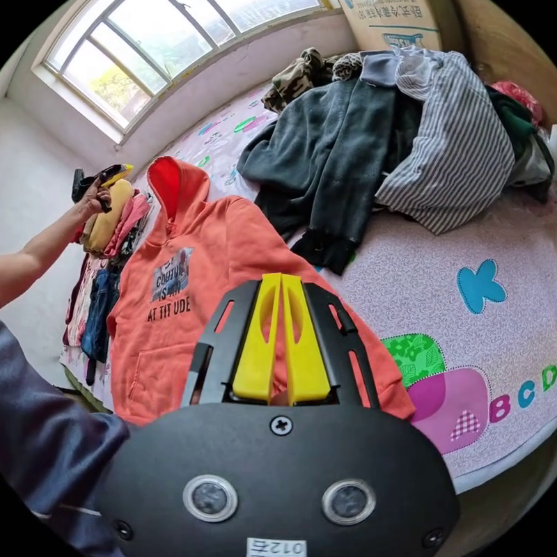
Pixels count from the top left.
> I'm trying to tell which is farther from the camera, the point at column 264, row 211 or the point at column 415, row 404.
point at column 264, row 211
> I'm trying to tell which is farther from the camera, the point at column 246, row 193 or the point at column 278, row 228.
point at column 246, row 193
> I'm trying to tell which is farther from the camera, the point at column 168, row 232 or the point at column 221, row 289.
point at column 168, row 232
